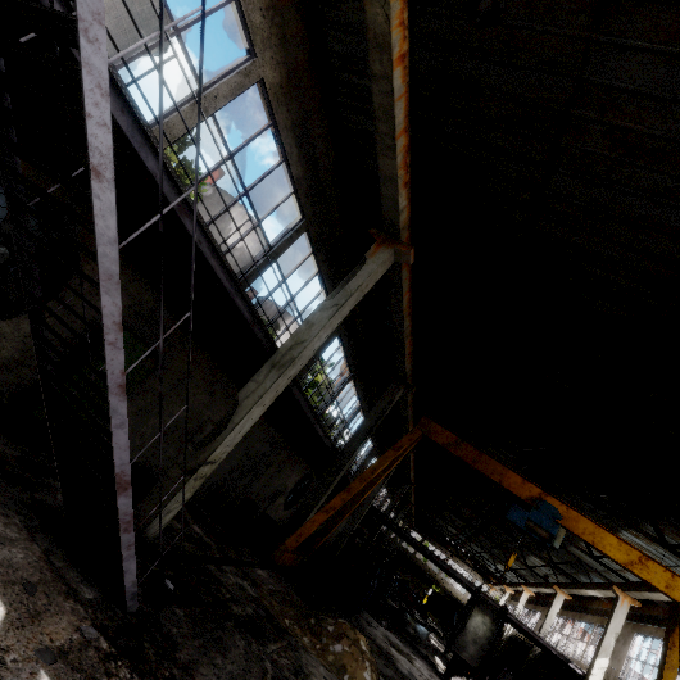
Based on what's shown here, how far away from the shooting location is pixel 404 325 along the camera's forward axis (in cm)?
1276

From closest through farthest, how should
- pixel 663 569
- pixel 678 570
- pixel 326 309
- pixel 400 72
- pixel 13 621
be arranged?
pixel 13 621 < pixel 400 72 < pixel 326 309 < pixel 663 569 < pixel 678 570

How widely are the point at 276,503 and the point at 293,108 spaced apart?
669 inches

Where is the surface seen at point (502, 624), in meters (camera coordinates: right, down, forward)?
(4.51, 7.84, 11.32)

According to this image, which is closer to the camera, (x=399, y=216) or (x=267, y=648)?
(x=267, y=648)

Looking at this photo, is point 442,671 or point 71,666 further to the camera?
point 442,671

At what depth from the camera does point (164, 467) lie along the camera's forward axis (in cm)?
1177

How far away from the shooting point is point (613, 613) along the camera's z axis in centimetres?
1862

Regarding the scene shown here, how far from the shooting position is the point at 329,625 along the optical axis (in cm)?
940

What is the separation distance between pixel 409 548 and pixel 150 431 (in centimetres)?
6071

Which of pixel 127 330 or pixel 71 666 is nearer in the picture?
pixel 71 666

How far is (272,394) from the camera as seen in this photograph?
8.31m

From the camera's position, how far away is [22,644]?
3542 mm

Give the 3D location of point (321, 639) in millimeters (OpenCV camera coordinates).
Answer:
(-374, 6386, 8968)

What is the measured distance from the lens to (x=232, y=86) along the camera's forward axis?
302 inches

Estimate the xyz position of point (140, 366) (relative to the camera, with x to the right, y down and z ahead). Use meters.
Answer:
(-4.03, 0.52, 8.60)

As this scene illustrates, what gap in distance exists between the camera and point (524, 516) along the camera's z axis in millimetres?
13023

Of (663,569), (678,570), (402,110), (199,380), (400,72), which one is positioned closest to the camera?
(400,72)

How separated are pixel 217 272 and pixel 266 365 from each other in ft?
8.40

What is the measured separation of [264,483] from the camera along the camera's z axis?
17.7m

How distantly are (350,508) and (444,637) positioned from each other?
28171 millimetres

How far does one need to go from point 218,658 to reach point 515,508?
10575 mm

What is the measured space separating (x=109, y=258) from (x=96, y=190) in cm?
44
